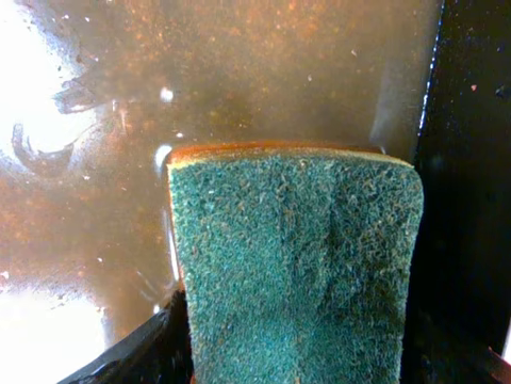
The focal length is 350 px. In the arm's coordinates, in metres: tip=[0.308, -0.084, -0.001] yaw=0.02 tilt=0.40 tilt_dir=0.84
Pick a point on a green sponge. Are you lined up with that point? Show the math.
Green sponge: pixel (295, 266)
Going straight down, the gripper lands at: (297, 315)
Offset right in the picture ≈ -0.005 m
Offset up in the picture ≈ 0.021 m
Picture right, in the arm's axes = (cos(yaw), sin(yaw)) = (cos(0.02), sin(0.02)) = (1.000, 0.020)
Picture up, in the arm's axes = (-sin(yaw), cos(yaw)) = (-0.020, 1.000)
Move = offset right × picture right + offset up × picture up = -0.005 × (1.000, 0.020) + 0.021 × (-0.020, 1.000) = (-0.005, 0.021) m
Target = tip + move = (0.308, -0.084) + (-0.005, 0.021) = (0.303, -0.063) m
Length of the move = √((-0.005)² + 0.021²) = 0.022 m
Lined up (within 0.02 m)? 0.022 ≥ 0.02, so no
